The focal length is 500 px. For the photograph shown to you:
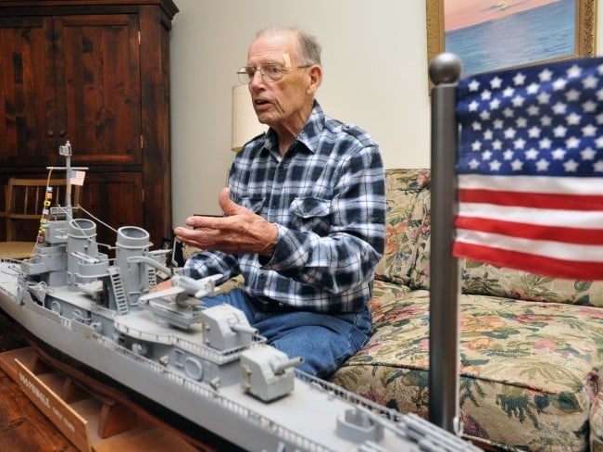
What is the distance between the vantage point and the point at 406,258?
7.00 feet

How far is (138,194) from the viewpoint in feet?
11.3

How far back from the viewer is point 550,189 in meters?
0.67

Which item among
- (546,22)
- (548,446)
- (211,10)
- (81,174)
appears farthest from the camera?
(211,10)

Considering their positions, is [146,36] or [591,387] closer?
[591,387]

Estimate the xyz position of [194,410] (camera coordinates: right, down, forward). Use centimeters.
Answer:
(-18, 32, 86)

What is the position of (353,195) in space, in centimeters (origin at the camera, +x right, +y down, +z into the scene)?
(14, -8, 130)

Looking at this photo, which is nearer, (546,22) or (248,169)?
(248,169)

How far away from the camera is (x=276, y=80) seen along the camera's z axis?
1.42 meters

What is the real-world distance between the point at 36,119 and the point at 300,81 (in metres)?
2.71

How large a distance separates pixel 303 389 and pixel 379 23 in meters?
2.54

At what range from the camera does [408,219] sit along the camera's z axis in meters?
2.21

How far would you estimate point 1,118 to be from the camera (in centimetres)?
346

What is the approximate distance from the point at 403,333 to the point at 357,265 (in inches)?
16.9

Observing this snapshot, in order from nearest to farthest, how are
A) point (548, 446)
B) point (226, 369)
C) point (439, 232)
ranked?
point (439, 232) < point (226, 369) < point (548, 446)

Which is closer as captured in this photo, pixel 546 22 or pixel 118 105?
pixel 546 22

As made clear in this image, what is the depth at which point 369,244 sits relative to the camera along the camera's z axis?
1231mm

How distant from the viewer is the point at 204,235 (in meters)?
0.99

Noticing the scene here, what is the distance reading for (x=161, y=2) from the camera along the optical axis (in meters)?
3.36

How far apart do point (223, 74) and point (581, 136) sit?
10.8ft

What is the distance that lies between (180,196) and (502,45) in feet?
8.38

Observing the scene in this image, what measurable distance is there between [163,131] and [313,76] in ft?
7.40

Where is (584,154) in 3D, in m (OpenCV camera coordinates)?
(0.37, -0.09, 0.64)
